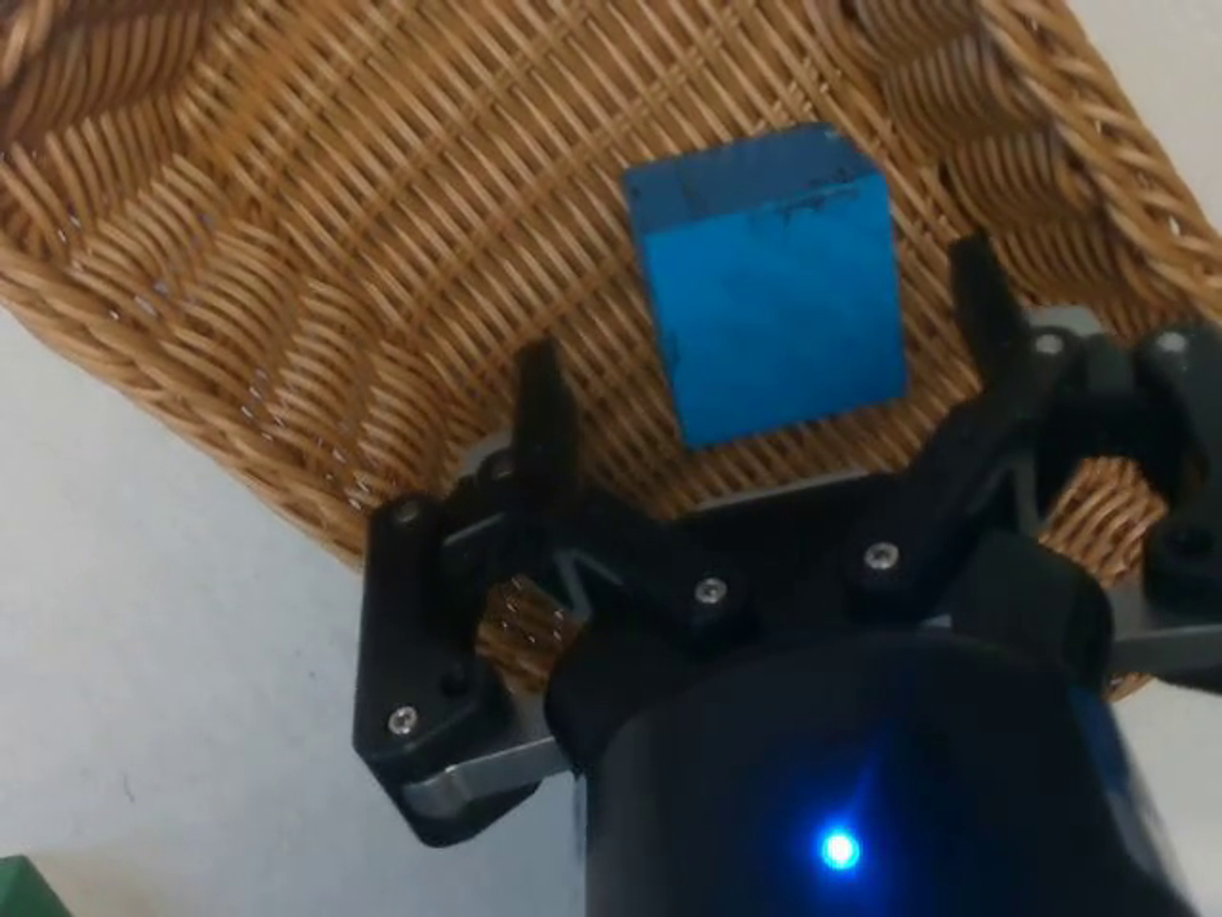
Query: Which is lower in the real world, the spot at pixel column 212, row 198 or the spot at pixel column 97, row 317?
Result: spot at pixel column 212, row 198
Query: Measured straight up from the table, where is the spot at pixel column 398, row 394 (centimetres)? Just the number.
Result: 2.8
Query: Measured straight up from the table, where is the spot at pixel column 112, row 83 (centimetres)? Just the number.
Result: 3.7
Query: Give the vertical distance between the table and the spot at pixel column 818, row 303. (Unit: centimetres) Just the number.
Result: 7.1
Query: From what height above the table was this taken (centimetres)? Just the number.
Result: 28.6
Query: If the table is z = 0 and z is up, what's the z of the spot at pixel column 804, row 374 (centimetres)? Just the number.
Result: 7.1
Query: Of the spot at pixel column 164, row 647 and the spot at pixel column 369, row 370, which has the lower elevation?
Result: spot at pixel column 164, row 647
